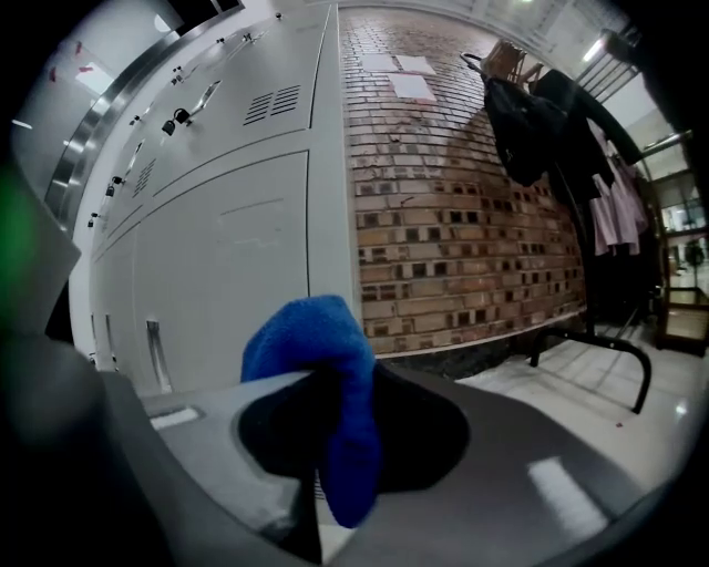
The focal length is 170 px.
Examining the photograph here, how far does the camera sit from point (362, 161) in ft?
1.827

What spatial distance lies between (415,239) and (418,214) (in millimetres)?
95

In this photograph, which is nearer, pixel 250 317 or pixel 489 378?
pixel 250 317

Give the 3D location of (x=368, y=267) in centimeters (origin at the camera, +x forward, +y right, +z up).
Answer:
(54.3, 4.2, 4.9)

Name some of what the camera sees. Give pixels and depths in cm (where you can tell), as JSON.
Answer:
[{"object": "cloth", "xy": [353, 404], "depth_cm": 9.0}, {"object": "door", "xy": [234, 267], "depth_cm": 12.0}, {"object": "black coat rack", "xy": [641, 377]}, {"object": "brick wall", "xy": [465, 223], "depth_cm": 53.2}]

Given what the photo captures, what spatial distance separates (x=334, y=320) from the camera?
88 mm

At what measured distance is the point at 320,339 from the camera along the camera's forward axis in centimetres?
8.3

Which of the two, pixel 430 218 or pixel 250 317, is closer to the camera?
pixel 250 317

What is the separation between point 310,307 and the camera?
89 mm

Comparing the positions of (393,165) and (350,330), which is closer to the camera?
(350,330)

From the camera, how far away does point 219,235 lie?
12.1 centimetres

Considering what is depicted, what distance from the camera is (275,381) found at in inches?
2.59

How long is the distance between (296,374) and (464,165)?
0.860m

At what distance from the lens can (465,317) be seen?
0.522m

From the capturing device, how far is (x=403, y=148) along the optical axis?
552mm

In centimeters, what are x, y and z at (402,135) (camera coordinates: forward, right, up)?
(55.5, 19.8, 61.8)

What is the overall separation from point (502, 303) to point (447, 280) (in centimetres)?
26.5

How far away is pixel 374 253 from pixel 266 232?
0.449m
